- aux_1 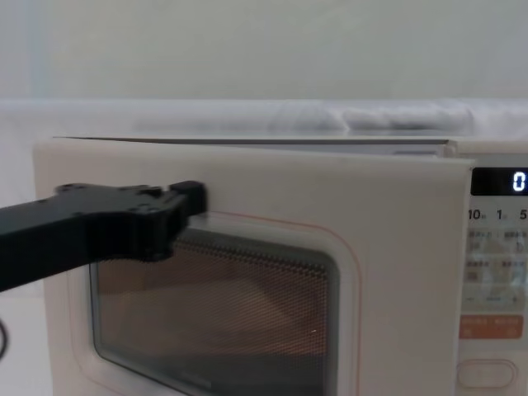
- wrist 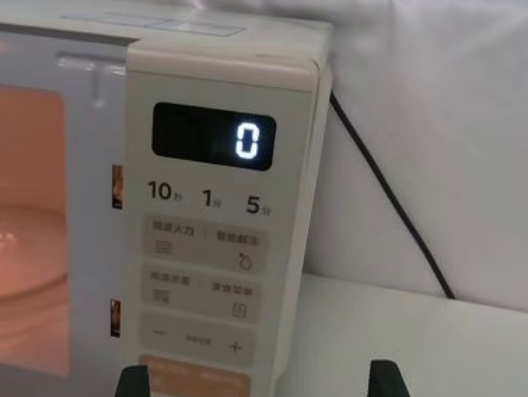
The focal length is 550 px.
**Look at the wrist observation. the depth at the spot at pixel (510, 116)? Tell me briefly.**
That's 0.489 m.

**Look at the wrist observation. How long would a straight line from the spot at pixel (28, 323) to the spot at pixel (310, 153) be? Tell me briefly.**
About 0.246 m apart.

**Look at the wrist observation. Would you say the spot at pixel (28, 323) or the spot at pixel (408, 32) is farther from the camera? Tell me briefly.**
My answer is the spot at pixel (408, 32).

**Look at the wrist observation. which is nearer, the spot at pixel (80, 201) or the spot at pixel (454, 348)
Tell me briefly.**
The closer one is the spot at pixel (80, 201).

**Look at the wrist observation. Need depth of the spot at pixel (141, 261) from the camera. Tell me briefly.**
Close to 0.257 m.

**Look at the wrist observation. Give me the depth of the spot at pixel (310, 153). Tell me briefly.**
Approximately 0.239 m.

